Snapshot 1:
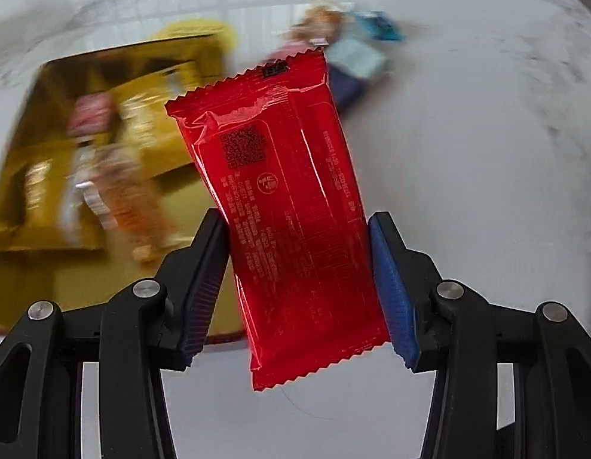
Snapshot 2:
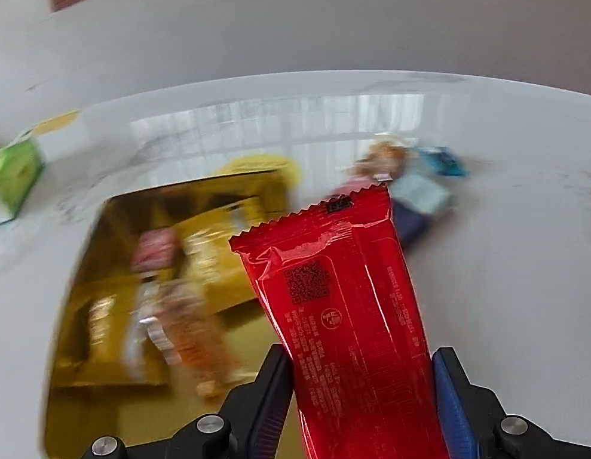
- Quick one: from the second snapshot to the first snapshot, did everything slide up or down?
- up
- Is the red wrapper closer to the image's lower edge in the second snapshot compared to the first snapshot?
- yes
